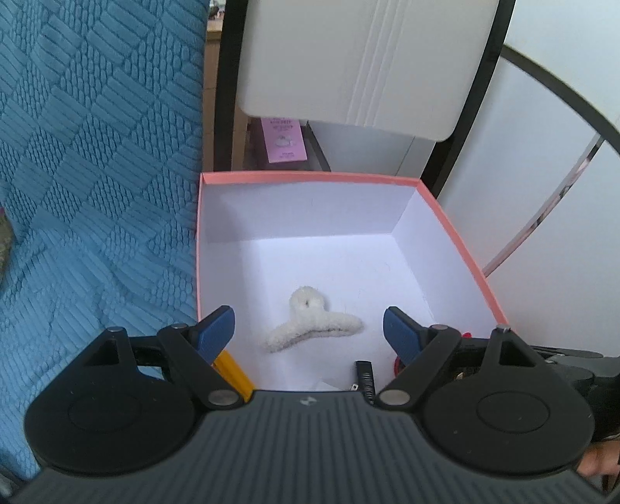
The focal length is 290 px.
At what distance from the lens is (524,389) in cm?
5.3

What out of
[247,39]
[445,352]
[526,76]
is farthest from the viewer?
[526,76]

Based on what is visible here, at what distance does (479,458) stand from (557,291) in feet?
1.285

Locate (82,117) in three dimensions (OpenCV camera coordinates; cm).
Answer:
(-25.8, -15.1, 22.5)

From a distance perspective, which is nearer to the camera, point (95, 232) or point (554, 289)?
point (554, 289)

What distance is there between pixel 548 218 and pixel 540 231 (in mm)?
23

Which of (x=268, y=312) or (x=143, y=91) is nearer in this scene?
(x=143, y=91)

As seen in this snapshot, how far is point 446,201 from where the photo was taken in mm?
495

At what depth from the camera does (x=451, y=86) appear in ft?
0.969

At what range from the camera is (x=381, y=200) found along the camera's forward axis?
409mm

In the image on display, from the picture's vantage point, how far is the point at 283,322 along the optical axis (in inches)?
13.51

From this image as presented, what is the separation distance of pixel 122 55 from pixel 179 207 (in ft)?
0.684

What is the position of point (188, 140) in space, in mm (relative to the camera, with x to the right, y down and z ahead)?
(-134, -122, 281)

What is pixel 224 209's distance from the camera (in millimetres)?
348

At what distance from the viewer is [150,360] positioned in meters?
0.086

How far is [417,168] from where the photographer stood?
24.40 inches

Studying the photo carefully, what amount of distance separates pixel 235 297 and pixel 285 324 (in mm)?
80

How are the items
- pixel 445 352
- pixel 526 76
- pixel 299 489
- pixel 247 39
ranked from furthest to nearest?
pixel 526 76
pixel 247 39
pixel 445 352
pixel 299 489

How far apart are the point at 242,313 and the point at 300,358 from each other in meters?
0.088

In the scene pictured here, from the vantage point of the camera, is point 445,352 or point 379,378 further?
point 379,378

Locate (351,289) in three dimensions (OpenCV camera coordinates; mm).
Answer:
(57, 52, 396)

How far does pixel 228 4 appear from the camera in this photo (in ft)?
0.612

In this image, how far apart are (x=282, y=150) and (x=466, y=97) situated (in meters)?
0.802
